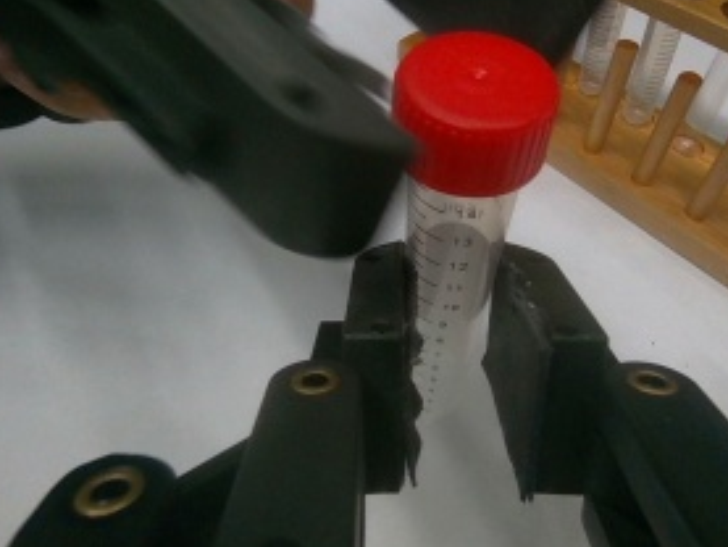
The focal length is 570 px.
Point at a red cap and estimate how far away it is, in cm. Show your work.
Position in the image: (477, 93)
Edge pixels: (475, 32), (475, 195)
Apparent size = 195 − 32 = 163 px
True size ≈ 1.9 cm
Depth = focal length × true size ÷ apparent size = 570 × 1.9 ÷ 163 = 6.6 cm
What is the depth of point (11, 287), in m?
0.250
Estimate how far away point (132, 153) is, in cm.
30.2
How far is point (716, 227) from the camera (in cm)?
25.8
